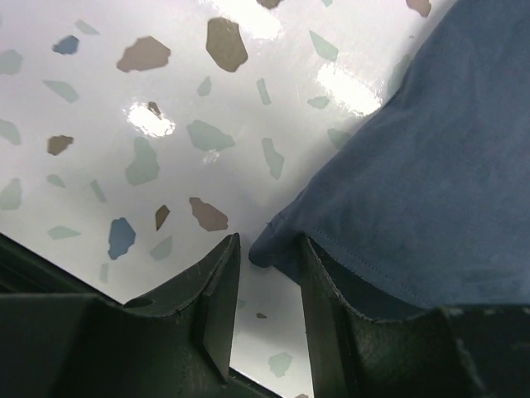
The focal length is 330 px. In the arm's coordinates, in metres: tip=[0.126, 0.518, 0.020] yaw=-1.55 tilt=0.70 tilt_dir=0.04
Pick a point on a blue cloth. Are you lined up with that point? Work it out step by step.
Blue cloth: pixel (420, 205)
Going straight down, the gripper lands at: (268, 242)
Gap right in the image ≈ 0.068 m
Gap up in the image ≈ 0.018 m
Image right, in the arm's axes = (cos(yaw), sin(yaw)) = (cos(-1.55), sin(-1.55)) = (0.021, -1.000)
Image up, in the arm's axes = (-sin(yaw), cos(yaw)) = (1.000, 0.021)
Move = gap right × image right + gap up × image up = 0.068 × (0.021, -1.000) + 0.018 × (1.000, 0.021) = (0.019, -0.068) m
Target = tip + move = (0.126, 0.518) + (0.019, -0.068) = (0.145, 0.450) m
Length of the move = √(0.019² + (-0.068)²) = 0.071 m
Lined up (within 0.02 m)? 0.071 ≥ 0.02, so no
